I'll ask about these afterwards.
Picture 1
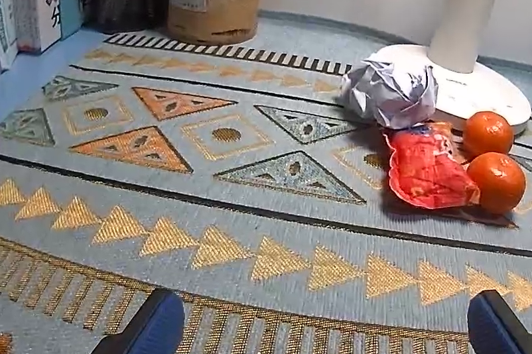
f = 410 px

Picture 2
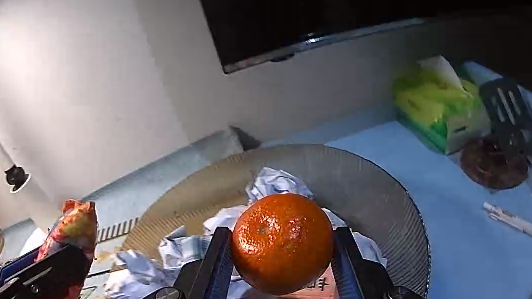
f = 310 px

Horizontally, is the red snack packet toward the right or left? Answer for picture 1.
right
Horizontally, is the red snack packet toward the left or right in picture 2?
left
